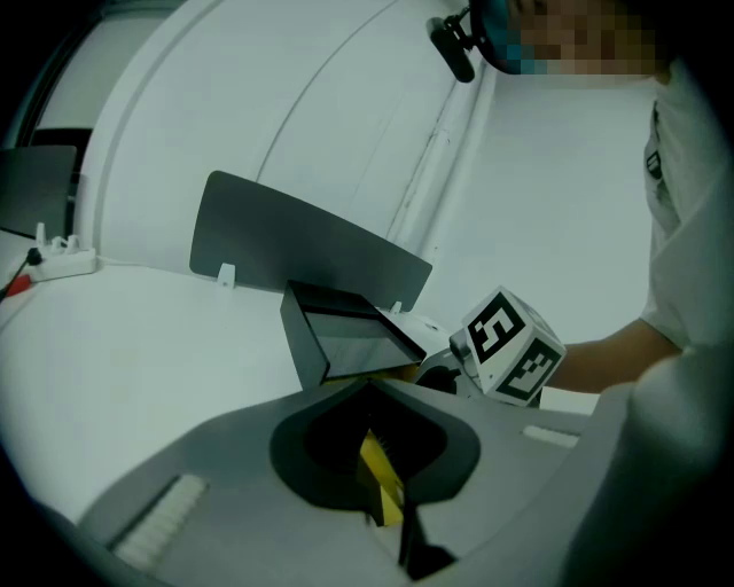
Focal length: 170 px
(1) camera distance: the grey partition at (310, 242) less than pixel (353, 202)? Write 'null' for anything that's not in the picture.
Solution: yes
